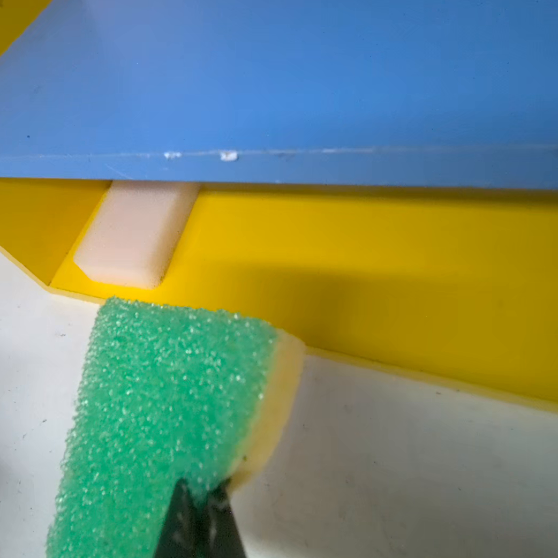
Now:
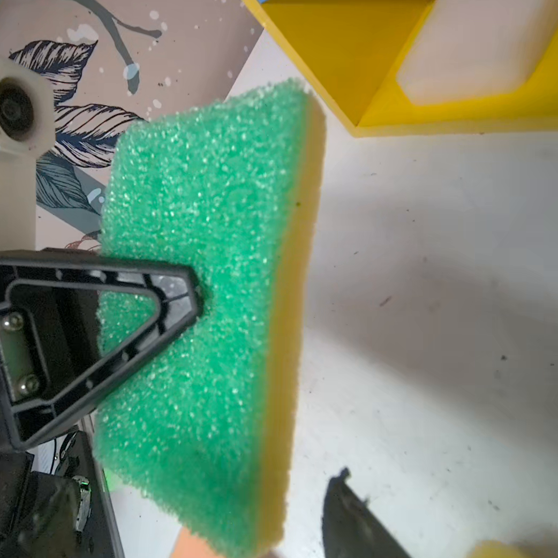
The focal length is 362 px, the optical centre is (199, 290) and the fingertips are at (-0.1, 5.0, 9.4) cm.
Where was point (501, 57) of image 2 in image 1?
[140, 265]
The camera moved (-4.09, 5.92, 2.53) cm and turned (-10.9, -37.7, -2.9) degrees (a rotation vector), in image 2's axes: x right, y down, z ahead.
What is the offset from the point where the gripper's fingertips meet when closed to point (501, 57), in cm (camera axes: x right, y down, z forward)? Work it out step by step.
Match in image 1: (140, 265)
Lens distortion: small, but non-square pixels can throw off triangulation
Depth by eye: about 20.3 cm
Right of the camera: about 17.0 cm
Down from the camera: about -12.3 cm
From the fingertips = (right, down, depth) - fingertips = (17.0, -12.3, 20.3) - (-0.1, 5.0, 9.4) = (17.1, -17.3, 10.9) cm
Would closing now pinch that exact spot? no
